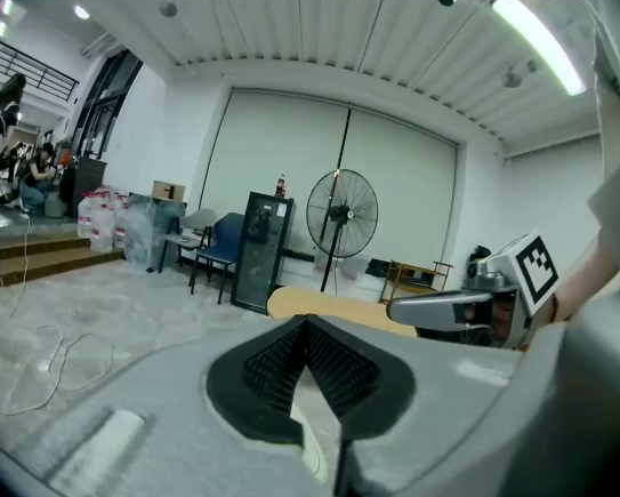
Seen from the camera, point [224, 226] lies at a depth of 1.75 m.
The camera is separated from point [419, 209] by 2.11 m.
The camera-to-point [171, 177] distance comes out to 1.80 m.
